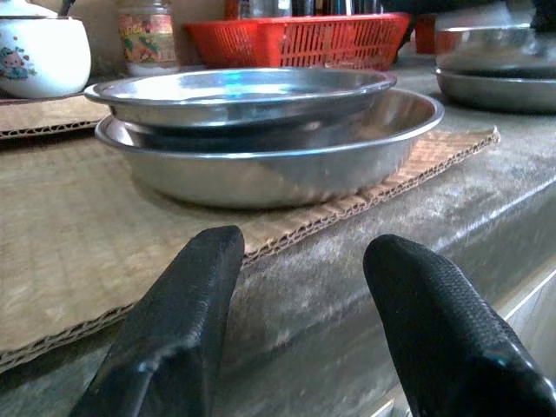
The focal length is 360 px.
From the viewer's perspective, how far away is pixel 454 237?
146 mm

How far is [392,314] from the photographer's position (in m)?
0.09

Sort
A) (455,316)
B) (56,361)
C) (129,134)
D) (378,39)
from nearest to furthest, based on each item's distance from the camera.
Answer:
1. (455,316)
2. (56,361)
3. (129,134)
4. (378,39)

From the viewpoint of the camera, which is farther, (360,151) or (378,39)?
(378,39)

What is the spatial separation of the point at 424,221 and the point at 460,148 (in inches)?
2.94

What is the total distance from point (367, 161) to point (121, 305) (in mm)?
99

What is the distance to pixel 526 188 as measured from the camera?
0.18 m

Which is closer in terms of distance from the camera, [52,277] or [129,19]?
[52,277]

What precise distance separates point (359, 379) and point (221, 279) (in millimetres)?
88

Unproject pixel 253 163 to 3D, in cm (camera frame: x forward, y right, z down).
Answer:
(12.2, -1.0, -1.5)

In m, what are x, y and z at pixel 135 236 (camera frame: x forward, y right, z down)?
(0.132, -0.055, 0.011)

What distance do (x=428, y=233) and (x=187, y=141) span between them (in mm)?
104

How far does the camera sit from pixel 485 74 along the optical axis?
302 millimetres

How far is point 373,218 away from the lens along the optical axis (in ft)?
0.50

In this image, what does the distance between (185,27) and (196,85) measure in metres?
0.39

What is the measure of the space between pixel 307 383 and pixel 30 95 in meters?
0.44

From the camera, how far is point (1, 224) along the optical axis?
0.14 m

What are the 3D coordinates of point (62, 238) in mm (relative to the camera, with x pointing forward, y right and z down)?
(132, -82, 12)

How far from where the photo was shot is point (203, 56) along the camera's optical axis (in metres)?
0.56

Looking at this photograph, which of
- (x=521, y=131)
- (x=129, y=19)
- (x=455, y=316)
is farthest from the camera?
(x=129, y=19)

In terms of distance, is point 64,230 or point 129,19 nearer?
point 64,230

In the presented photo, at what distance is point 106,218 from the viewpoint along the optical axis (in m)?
0.14

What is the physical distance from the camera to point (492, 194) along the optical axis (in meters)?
0.17
